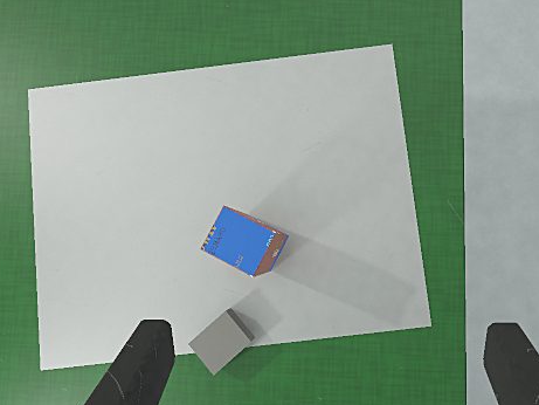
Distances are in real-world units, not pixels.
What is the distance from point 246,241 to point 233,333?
131mm
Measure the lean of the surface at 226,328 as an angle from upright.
90 deg
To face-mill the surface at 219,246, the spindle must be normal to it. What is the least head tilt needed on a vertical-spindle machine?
0 deg
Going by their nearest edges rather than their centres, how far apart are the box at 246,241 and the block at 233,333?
53mm
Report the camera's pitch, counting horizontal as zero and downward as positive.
81 deg
